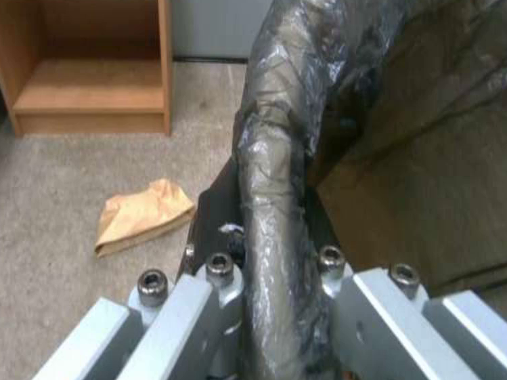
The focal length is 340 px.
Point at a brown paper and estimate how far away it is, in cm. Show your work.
Location: (136, 217)
Opposite edges: (97, 231), (187, 197)
Span in pixels = √((187 - 97)² + (231 - 197)²) = 96 px
Physical span ≈ 17.8 cm
Depth = focal length × physical span / span in pixels = 340 × 17.8 / 96 = 63.0 cm
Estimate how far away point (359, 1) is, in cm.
13.9
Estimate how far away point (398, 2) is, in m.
0.15
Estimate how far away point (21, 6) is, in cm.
83.3
